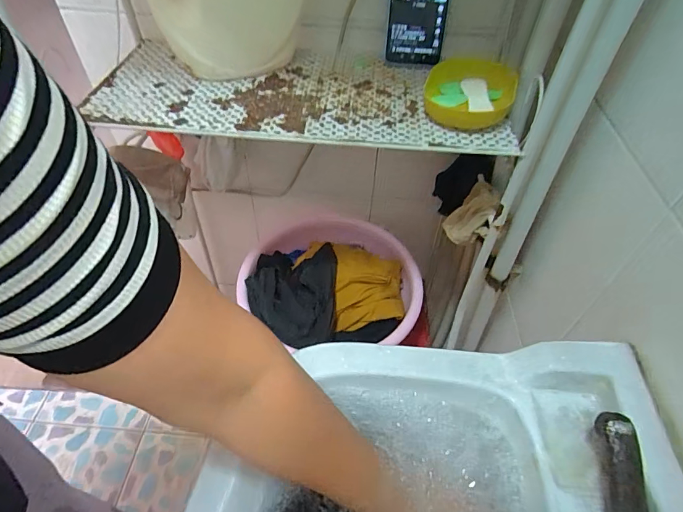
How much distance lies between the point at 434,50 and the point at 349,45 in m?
0.160

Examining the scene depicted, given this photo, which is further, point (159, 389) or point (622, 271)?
point (622, 271)

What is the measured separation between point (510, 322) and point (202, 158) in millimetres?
628

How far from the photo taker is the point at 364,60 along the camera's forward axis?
2.103ft

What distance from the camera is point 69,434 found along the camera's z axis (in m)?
1.133

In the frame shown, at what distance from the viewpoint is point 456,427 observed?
0.406 metres

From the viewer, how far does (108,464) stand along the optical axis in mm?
1068

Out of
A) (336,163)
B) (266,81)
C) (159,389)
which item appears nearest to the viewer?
(159,389)

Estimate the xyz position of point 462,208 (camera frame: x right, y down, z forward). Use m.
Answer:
(0.185, -0.073, 0.632)

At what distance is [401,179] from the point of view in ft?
2.798

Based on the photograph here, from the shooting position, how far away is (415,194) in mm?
876

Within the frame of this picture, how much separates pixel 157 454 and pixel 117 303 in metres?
1.114

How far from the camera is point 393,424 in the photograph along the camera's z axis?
40.1 cm

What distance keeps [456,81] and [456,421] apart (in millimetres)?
457

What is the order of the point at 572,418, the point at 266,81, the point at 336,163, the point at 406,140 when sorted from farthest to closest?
the point at 336,163, the point at 266,81, the point at 406,140, the point at 572,418

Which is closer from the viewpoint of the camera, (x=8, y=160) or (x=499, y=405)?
(x=8, y=160)

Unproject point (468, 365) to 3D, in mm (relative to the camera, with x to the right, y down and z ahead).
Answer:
(128, 111, 419)

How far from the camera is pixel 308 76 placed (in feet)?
1.929

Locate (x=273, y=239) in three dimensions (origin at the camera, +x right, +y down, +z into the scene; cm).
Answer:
(-15.2, -3.8, 92.6)

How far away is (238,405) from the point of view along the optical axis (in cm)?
26.6

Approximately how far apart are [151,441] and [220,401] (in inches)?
40.89

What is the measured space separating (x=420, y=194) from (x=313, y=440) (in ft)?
2.147

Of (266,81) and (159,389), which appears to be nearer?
(159,389)
